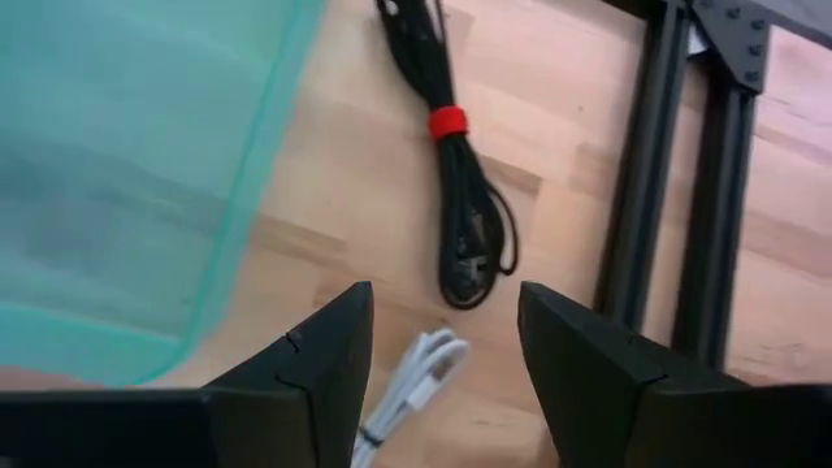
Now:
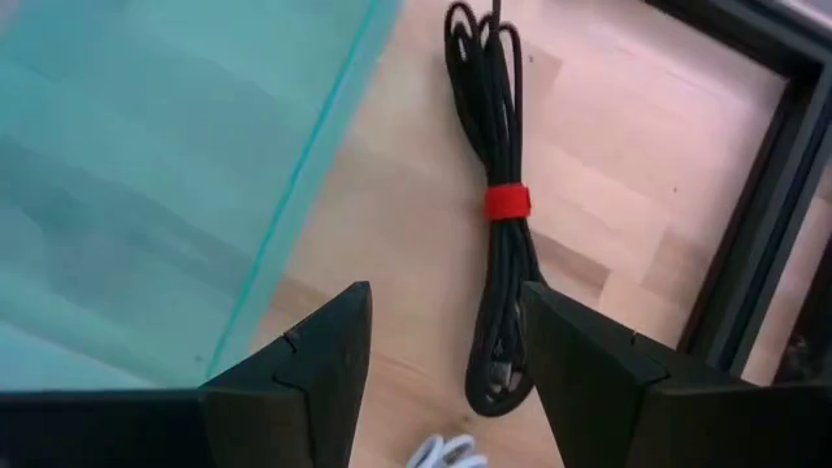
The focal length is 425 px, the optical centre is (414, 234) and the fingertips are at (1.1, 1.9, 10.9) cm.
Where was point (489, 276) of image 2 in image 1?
[443, 188]
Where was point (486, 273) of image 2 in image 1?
[441, 186]
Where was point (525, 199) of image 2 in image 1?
[463, 118]
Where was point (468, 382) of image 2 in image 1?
[441, 284]
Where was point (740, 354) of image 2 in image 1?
[651, 234]
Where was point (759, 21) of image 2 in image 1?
out of view
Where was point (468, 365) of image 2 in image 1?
[439, 271]
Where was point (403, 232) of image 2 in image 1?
[363, 163]
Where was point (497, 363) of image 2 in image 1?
[463, 262]
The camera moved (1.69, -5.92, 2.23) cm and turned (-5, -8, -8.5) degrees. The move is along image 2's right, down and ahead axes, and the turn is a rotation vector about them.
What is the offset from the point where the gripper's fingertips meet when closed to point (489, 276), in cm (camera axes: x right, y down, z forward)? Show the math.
Match in image 1: (443, 188)
Lens distortion: small
Without the rotation = (443, 188) rotated by (5, 8, 8.5) degrees = (514, 158)
Parallax in y = 158 - 276 = -118 px
Pixels from centre = 158 - 234 = -76 px
Depth = (focal length × move down - pixels from centre × move ahead) / parallax = (425 × (-5.92) - (-76) × 2.23) / (-118) = (-2516 - (-169.48)) / (-118) = -2346.52 / (-118) = 19.9 cm
Right of the camera = (x - centre x) × depth / focal length = (489 - 414) × 19.9 / 425 = 3.5 cm
Down from the camera = (y - centre y) × depth / focal length = (276 - 234) × 19.9 / 425 = 2.0 cm
Offset = (right, down, depth) - fingertips = (3.5, 2.0, 19.9) - (1.1, 1.9, 10.9) = (2.4, 0.1, 9.0) cm
Would the fingertips close on that exact spot? no
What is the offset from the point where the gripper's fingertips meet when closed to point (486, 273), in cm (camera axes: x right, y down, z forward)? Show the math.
Match in image 1: (441, 186)
Lens distortion: small
Without the rotation = (441, 186) rotated by (5, 8, 8.5) degrees = (512, 156)
Parallax in y = 156 - 273 = -117 px
Pixels from centre = 156 - 234 = -78 px
Depth = (focal length × move down - pixels from centre × move ahead) / parallax = (425 × (-5.92) - (-78) × 2.23) / (-117) = (-2516 - (-173.94)) / (-117) = -2342.06 / (-117) = 20.0 cm
Right of the camera = (x - centre x) × depth / focal length = (486 - 414) × 20.0 / 425 = 3.4 cm
Down from the camera = (y - centre y) × depth / focal length = (273 - 234) × 20.0 / 425 = 1.8 cm
Offset = (right, down, depth) - fingertips = (3.4, 1.8, 20.0) - (1.1, 1.9, 10.9) = (2.3, -0.1, 9.1) cm
Would the fingertips close on that exact spot? no
